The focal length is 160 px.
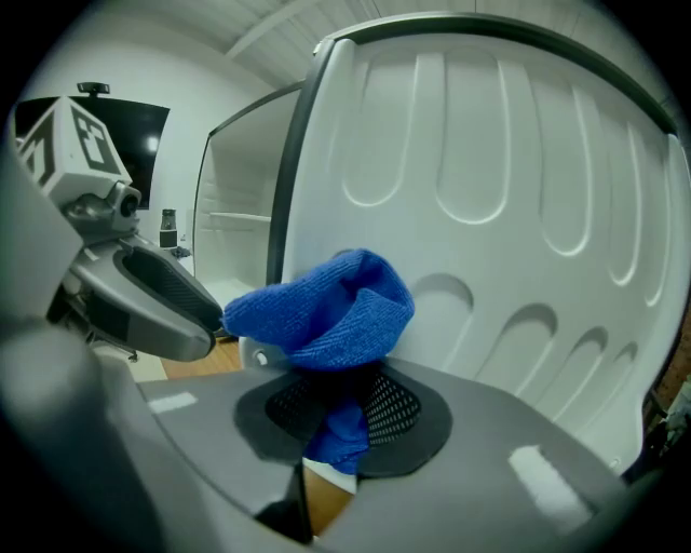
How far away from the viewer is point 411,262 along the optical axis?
0.093m

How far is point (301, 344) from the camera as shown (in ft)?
0.228

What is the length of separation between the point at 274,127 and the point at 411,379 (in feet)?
1.408

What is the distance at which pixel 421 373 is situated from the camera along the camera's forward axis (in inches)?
2.80

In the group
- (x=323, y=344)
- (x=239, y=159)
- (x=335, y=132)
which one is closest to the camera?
(x=323, y=344)

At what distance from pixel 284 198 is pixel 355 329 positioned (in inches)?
4.39

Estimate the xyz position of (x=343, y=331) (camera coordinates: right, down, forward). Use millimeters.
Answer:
(-2, 26, 71)

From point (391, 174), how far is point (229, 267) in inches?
21.08

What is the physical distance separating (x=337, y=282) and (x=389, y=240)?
0.141 ft

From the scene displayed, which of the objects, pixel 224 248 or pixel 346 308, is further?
pixel 224 248

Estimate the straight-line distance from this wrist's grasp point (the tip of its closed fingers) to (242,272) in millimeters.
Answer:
526

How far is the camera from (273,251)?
0.432 feet

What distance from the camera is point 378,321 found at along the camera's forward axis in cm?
7.6

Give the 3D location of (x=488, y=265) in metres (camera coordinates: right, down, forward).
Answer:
(0.076, -0.004, 0.073)

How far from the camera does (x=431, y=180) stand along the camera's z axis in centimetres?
8.1

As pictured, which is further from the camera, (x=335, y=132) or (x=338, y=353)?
(x=335, y=132)

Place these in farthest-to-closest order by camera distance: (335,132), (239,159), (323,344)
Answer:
(239,159) > (335,132) > (323,344)

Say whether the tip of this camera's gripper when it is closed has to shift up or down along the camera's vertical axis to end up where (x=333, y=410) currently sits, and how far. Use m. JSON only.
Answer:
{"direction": "down", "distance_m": 0.040}

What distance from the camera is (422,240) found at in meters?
0.088

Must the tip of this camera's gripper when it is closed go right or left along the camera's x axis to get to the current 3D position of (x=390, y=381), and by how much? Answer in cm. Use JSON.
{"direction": "right", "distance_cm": 2.7}

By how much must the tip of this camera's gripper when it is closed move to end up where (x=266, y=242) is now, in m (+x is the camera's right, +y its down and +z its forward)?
(-0.268, -0.154, 0.399)

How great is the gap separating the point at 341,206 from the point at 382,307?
2.85 inches

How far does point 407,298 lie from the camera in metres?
0.087

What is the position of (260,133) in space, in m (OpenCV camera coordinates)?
(-0.192, -0.304, 0.266)

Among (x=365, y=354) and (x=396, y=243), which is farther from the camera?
(x=396, y=243)

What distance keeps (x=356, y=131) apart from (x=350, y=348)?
0.450ft

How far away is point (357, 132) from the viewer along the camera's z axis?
94mm
